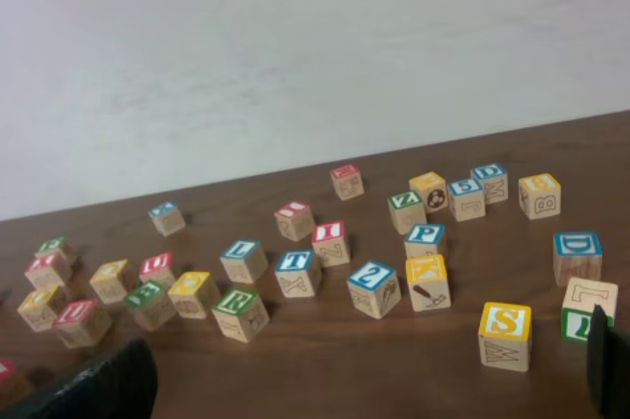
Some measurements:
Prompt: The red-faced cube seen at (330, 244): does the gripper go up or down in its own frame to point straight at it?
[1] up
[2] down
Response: 2

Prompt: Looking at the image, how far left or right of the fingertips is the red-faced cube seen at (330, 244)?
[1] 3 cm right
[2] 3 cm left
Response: 2

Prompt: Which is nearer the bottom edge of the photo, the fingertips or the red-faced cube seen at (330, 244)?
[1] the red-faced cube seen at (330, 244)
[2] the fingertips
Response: 2

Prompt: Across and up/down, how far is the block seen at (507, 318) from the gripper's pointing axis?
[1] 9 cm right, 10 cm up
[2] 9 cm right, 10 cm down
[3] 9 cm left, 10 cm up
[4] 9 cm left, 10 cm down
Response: 2

